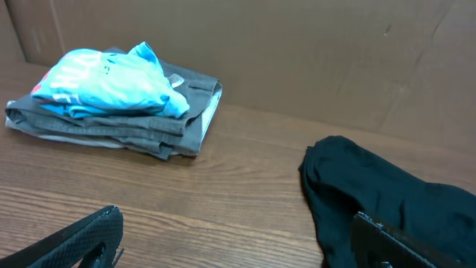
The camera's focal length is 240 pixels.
### how far sideways is the cloth seen at [100, 84] from the tool tip
Roughly 19.2 centimetres to the left.

### what's the side-to-side gap from the fingers to the black garment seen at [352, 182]
Best guess: 17.8 centimetres to the right.

### Distance from the jaw tips to the black garment along the approach axis?
Approx. 23.6 centimetres.

